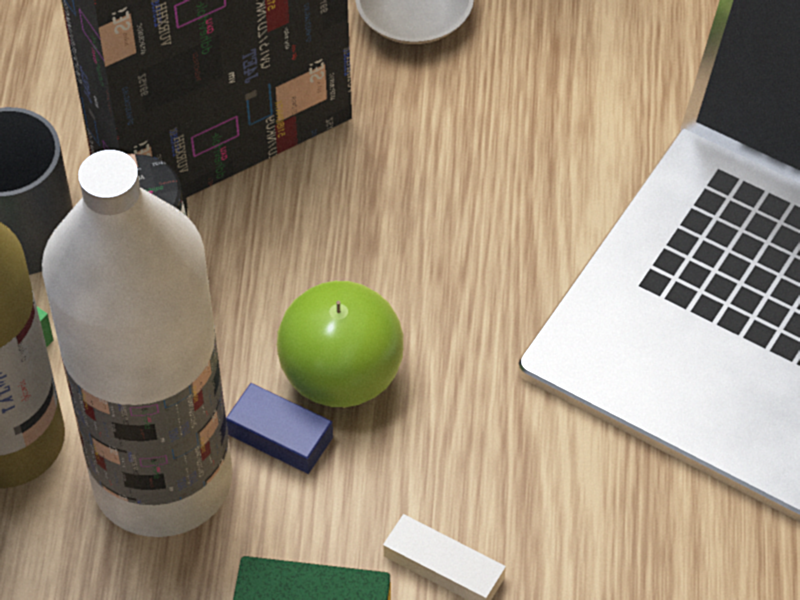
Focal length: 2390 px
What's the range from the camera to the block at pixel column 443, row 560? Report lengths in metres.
Approximately 1.43 m
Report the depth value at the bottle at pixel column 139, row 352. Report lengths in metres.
Approximately 1.29 m
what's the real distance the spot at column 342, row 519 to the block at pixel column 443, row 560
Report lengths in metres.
Approximately 0.07 m
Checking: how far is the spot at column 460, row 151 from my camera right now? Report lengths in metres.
Approximately 1.63 m
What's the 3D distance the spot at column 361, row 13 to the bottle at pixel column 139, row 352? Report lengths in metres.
Approximately 0.45 m
